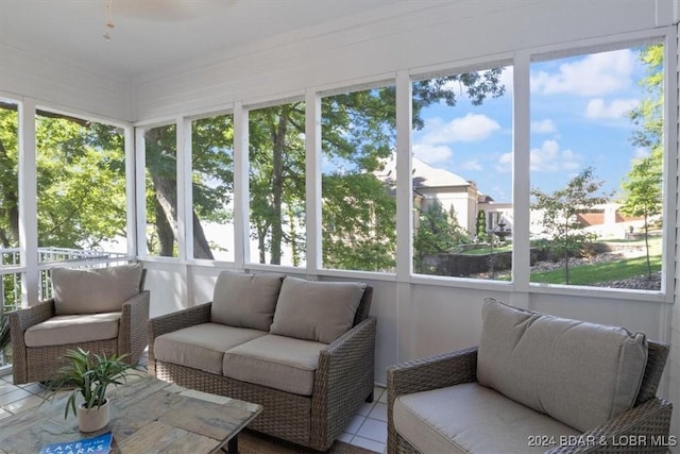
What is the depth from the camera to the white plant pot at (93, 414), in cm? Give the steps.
Edges: (108, 399), (80, 432)
Actual size parallel to the image plane ≈ 17.5 cm
Size in pixels = √((108 − 80)² + (432 − 399)²) = 43 px
Focal length ≈ 370 px
Depth = focal length × actual size / size in pixels = 370 × 17.5 / 43 = 150.6 cm
